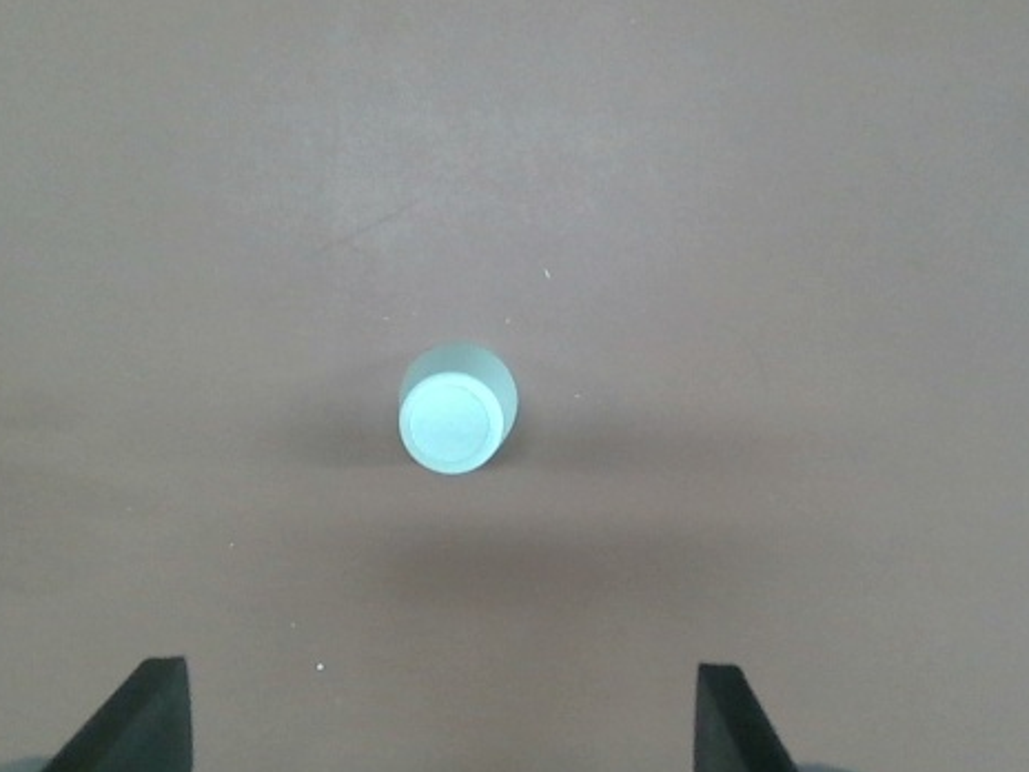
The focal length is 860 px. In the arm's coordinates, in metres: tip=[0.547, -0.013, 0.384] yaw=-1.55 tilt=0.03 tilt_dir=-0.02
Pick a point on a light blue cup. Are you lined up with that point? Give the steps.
Light blue cup: at (455, 391)
Spot straight below the gripper: (483, 434)
Gap right in the picture ≈ -0.015 m
Gap up in the picture ≈ 0.023 m
Picture right, in the arm's axes = (cos(yaw), sin(yaw)) = (cos(-1.55), sin(-1.55)) = (0.021, -1.000)
Picture up, in the arm's axes = (-sin(yaw), cos(yaw)) = (1.000, 0.021)
Move = gap right * picture right + gap up * picture up = -0.015 * (0.021, -1.000) + 0.023 * (1.000, 0.021) = (0.023, 0.015) m
Goal = tip + move = (0.547, -0.013) + (0.023, 0.015) = (0.570, 0.002) m
Distance to move = sqrt(0.023^2 + 0.015^2) = 0.027 m
Lined up (within 0.02 m)? 0.027 >= 0.02, so no
